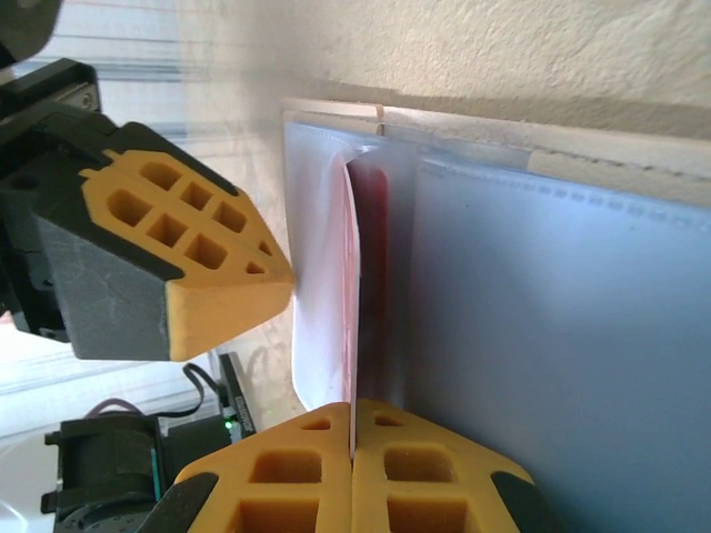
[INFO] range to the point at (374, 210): 9.9 cm
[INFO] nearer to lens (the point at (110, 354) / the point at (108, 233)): The point at (108, 233)
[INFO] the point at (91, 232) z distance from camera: 10.5 cm
